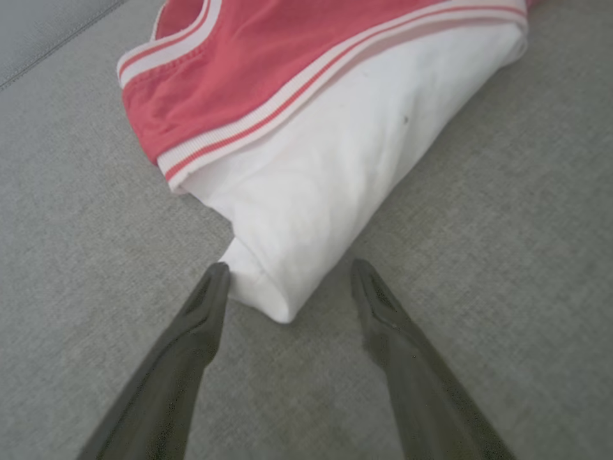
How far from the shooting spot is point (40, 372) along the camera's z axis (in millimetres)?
102

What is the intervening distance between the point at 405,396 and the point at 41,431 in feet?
0.386

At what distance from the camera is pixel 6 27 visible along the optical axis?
16.65 inches

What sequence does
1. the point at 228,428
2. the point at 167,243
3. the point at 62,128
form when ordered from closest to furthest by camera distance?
1. the point at 228,428
2. the point at 167,243
3. the point at 62,128

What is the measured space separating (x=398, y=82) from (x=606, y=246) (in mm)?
85

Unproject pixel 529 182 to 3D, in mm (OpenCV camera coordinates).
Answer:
(75, -16, 109)

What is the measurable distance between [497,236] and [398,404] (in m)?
0.064

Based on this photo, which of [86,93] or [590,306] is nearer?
[590,306]

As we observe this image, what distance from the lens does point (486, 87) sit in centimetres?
12.8

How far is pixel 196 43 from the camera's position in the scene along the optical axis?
155mm

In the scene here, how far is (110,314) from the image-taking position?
0.108 m

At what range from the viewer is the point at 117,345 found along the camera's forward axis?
102mm

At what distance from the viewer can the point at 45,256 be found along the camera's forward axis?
126 mm

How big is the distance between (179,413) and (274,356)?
0.119ft

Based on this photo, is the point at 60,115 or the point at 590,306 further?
the point at 60,115

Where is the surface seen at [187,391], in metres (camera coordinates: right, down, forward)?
(-0.027, 0.037, 0.068)

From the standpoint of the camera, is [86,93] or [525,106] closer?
[525,106]

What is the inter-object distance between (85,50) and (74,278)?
0.668 feet

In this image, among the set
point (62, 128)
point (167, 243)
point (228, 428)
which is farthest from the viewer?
point (62, 128)

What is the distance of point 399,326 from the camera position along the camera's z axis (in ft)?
0.251

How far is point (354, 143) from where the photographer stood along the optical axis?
104mm

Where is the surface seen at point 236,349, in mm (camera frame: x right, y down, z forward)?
(-22, 38, 97)

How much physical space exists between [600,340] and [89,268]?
17.6 centimetres
